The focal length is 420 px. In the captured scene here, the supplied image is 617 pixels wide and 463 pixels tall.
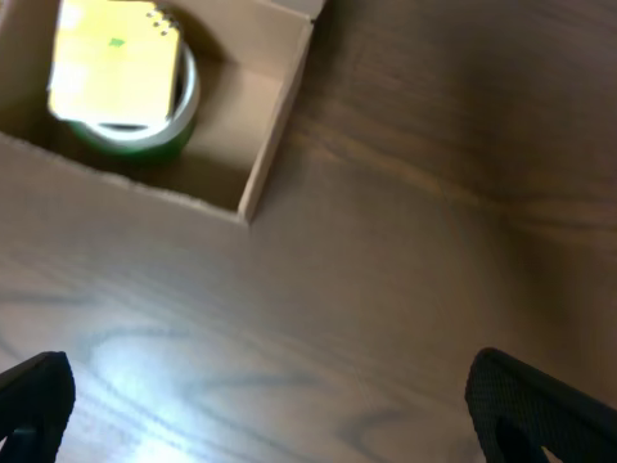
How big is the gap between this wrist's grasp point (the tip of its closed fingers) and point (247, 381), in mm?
269

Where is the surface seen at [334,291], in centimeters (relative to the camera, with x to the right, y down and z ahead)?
(2.1, 5.0, 35.6)

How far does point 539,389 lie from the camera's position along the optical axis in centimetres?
7.6

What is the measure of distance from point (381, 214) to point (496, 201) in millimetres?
101

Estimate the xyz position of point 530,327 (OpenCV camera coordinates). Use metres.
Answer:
(0.187, 0.081, 0.372)

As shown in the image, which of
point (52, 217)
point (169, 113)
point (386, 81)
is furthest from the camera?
point (386, 81)

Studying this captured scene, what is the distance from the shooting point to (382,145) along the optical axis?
0.368 meters

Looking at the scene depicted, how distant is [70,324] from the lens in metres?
0.331

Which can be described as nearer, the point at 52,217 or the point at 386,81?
the point at 52,217

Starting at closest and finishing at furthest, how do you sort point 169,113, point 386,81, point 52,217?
point 169,113 → point 52,217 → point 386,81

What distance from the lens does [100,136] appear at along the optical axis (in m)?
0.280

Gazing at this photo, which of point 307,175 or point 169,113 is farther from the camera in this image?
point 307,175

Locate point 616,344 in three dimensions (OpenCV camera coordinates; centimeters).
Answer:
(26.0, 9.6, 37.9)

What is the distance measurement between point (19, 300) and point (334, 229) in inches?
10.73

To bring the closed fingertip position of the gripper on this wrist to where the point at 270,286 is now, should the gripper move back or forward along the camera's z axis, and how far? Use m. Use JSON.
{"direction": "forward", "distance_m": 0.256}

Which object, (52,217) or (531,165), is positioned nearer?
(52,217)

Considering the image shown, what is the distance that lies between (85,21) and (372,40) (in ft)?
0.767

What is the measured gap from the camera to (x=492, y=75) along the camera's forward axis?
38.2 cm

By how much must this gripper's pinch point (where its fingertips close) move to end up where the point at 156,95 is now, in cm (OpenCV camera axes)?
(-8.7, -12.1, 16.2)

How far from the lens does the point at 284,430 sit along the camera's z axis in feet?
1.133

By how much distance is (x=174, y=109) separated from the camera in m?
0.273

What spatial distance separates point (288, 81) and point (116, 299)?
225 mm

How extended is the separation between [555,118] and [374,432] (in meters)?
0.313

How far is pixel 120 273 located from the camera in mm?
337

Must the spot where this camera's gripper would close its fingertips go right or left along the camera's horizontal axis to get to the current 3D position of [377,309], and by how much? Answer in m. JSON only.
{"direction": "right", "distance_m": 0.067}

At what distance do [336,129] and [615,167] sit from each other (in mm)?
246

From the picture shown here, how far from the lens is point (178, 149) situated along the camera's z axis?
1.097 ft
